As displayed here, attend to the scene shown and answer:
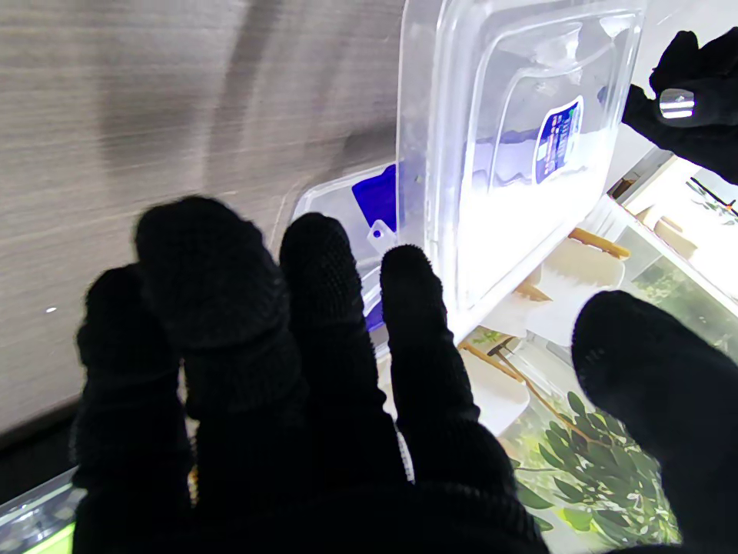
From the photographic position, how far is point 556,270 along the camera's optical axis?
3.514 feet

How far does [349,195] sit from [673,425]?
0.18m

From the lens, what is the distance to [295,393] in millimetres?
63

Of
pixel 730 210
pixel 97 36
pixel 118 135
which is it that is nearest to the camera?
pixel 97 36

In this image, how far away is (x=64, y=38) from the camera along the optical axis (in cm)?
9.4

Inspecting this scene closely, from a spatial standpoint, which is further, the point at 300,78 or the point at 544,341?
the point at 544,341

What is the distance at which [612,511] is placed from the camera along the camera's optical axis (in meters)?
0.61

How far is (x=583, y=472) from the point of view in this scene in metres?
0.65

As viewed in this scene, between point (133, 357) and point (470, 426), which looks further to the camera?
point (470, 426)

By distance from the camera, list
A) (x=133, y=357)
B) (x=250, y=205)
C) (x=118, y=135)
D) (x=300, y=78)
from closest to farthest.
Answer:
(x=133, y=357), (x=118, y=135), (x=300, y=78), (x=250, y=205)

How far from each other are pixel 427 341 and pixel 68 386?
203 millimetres

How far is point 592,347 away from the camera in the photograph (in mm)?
80

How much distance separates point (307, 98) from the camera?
0.16m

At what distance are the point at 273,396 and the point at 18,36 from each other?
0.334 ft

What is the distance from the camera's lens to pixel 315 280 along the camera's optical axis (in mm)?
79

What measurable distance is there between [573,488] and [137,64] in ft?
2.34

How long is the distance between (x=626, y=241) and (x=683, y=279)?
14.8cm

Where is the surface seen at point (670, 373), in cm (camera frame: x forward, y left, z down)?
(7.0, -4.7, 1.5)

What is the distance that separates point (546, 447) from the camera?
664mm

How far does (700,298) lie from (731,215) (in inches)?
137.66

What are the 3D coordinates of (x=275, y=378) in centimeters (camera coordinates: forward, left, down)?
(6.0, 1.4, 1.5)

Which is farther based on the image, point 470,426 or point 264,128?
point 264,128

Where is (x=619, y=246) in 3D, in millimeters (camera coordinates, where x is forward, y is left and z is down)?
(1137, -643, -79)
